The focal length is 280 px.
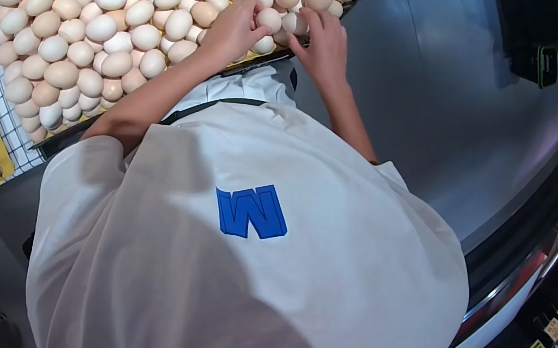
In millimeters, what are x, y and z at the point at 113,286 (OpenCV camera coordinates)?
(-111, 82, 154)

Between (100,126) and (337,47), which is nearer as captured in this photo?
(100,126)

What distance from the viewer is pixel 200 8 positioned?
0.37 metres

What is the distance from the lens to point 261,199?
22.1 cm

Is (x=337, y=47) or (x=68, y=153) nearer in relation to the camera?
(x=68, y=153)

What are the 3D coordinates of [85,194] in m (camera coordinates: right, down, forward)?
(-0.182, 0.024, 0.213)

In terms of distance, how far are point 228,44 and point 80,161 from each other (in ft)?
0.78

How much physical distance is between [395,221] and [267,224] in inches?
4.17

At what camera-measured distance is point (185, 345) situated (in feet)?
0.45

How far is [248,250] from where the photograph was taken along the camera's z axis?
0.598ft

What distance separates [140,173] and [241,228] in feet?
0.36

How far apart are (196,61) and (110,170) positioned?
0.18 metres

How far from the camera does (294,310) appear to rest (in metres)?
0.16

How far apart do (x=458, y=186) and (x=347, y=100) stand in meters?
2.35

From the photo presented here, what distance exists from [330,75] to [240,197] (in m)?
0.26

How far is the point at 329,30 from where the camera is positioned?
1.212ft

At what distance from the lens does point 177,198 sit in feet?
0.67

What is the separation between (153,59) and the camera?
37.5 cm

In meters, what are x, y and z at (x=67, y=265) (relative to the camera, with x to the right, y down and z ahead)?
(-0.159, 0.076, 0.157)

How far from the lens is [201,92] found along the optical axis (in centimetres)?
38.7
